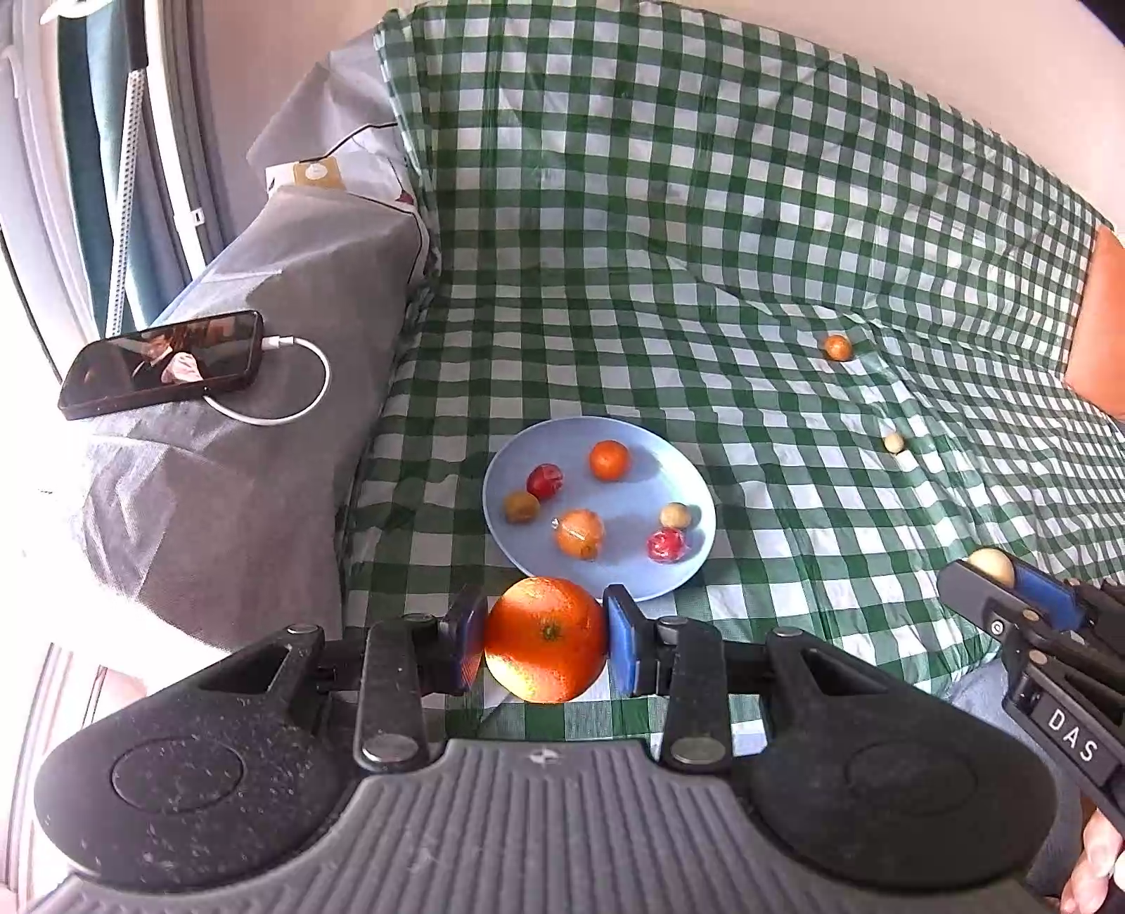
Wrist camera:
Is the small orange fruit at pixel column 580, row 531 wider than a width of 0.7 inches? Yes
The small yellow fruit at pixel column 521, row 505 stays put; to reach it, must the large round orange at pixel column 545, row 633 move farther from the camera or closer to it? Farther
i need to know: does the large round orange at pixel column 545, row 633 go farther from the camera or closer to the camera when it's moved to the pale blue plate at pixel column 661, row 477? Farther
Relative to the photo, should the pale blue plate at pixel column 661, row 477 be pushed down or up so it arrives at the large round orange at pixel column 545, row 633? Down
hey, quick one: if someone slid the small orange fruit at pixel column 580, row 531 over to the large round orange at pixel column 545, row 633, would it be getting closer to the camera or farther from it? Closer
